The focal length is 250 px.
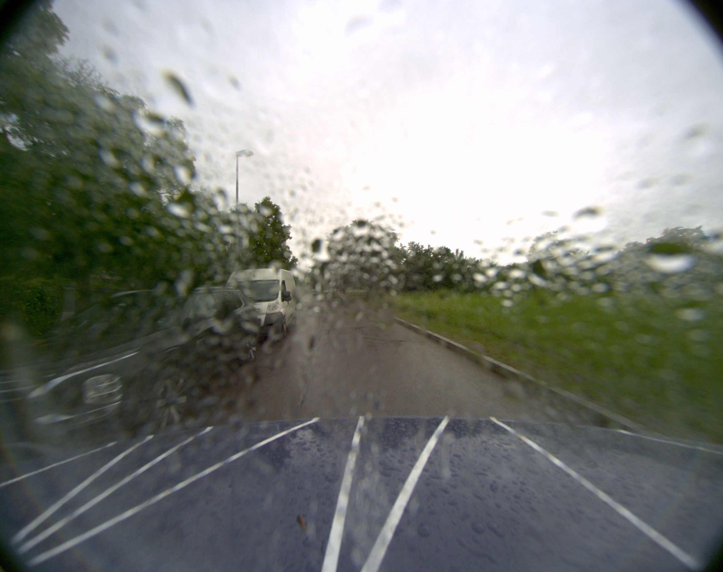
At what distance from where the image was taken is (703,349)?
427 centimetres

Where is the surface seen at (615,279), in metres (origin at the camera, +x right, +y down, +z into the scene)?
(23.24, -0.80, 23.34)

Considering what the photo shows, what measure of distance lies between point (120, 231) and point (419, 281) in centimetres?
2468

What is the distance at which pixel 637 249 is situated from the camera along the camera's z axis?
28763mm

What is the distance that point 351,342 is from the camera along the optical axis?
25.5ft

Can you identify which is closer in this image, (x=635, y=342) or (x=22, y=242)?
(x=22, y=242)

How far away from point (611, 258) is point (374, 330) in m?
30.0

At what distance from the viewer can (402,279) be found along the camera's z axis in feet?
85.2

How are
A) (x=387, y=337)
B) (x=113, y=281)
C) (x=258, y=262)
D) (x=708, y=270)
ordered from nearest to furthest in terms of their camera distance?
(x=113, y=281) < (x=387, y=337) < (x=258, y=262) < (x=708, y=270)

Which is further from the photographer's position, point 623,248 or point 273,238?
point 623,248

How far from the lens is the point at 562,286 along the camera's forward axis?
26.2 meters

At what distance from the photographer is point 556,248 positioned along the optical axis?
1054 inches

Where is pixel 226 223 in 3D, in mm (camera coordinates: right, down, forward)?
(-3747, -1793, 6951)

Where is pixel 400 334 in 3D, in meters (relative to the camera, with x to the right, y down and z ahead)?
(1.37, 1.65, 9.30)

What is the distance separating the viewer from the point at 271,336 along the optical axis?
7.56 meters

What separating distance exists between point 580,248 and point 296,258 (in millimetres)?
30084

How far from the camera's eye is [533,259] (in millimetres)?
28337

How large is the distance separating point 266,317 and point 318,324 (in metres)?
4.63

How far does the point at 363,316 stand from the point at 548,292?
21434 millimetres

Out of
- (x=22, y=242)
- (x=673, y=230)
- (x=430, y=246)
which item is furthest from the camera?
(x=430, y=246)

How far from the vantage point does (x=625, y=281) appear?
942 inches

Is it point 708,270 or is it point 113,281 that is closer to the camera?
point 113,281

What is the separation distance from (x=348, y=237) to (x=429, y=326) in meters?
16.4
